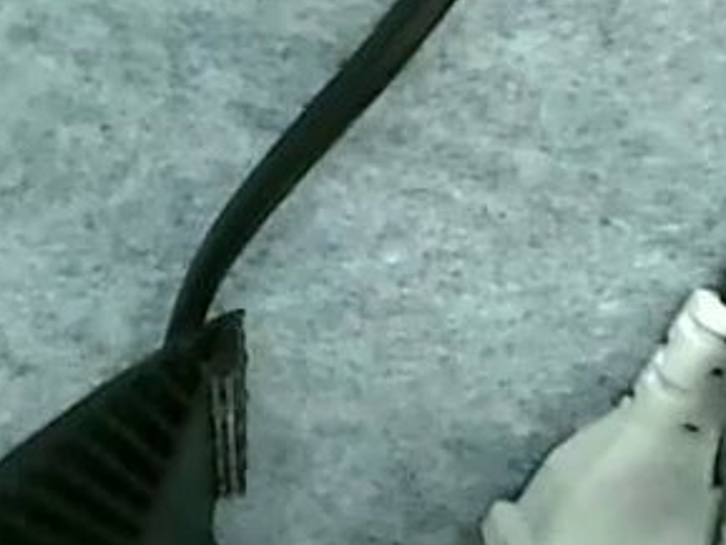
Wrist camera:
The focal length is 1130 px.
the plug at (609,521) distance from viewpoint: 13 centimetres
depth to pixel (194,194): 12 centimetres
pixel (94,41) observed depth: 11 centimetres
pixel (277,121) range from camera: 11 centimetres
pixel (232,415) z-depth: 12 centimetres
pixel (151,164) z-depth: 12 centimetres
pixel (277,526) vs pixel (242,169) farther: Pixel (277,526)
